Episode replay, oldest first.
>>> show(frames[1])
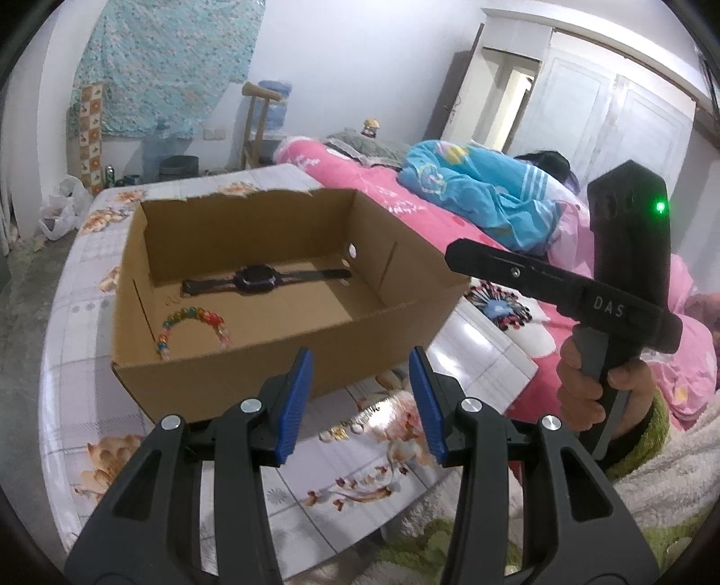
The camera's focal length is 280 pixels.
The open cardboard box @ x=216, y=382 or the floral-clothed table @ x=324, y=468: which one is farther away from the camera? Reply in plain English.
When the open cardboard box @ x=216, y=382 and the floral-clothed table @ x=324, y=468 are compared by camera distance, the farther is the floral-clothed table.
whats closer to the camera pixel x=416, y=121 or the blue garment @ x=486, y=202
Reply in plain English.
For pixel x=416, y=121 versus the blue garment @ x=486, y=202, closer to the camera is the blue garment @ x=486, y=202.
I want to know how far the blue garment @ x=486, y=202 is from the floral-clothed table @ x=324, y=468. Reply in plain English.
The vector from the blue garment @ x=486, y=202 to the floral-clothed table @ x=324, y=468 has a length of 0.722 meters.
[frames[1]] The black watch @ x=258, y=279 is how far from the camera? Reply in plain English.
The black watch @ x=258, y=279 lies at roughly 0.329 meters from the camera.
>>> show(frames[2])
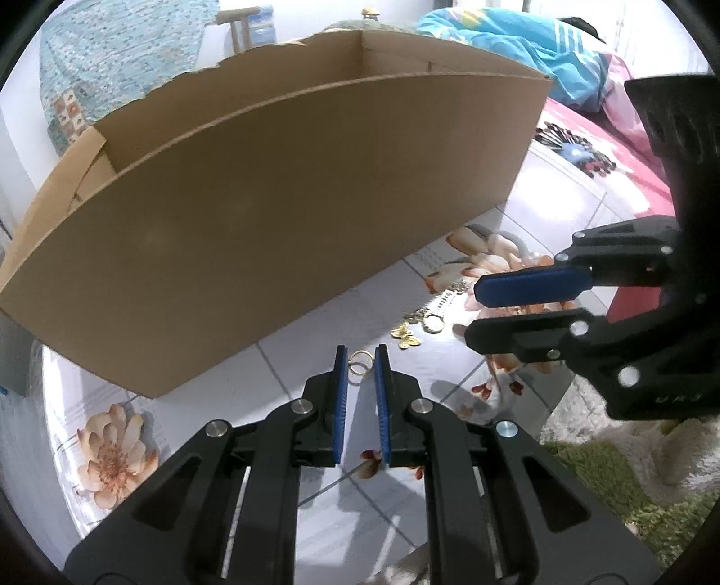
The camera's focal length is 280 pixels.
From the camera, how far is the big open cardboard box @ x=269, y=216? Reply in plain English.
Looking through the camera, the big open cardboard box @ x=269, y=216 is about 0.085 meters away.
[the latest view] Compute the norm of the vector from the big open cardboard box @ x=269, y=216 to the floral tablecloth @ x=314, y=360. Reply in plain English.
Straight-line distance, the big open cardboard box @ x=269, y=216 to the floral tablecloth @ x=314, y=360: 0.081 meters.
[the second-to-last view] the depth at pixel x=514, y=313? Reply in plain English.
Looking through the camera, pixel x=514, y=313 is about 0.400 meters away.
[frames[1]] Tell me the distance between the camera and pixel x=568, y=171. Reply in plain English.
The estimated depth of pixel x=568, y=171 from the camera is 1.118 meters.
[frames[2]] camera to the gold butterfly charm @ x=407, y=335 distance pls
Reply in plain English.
The distance between the camera and the gold butterfly charm @ x=407, y=335 comes out to 0.144 meters.
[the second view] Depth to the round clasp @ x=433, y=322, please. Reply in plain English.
The range from the camera to the round clasp @ x=433, y=322 is 0.149 meters.
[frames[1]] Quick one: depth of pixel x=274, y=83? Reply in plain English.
The image puts pixel x=274, y=83 at a depth of 1.478 meters.
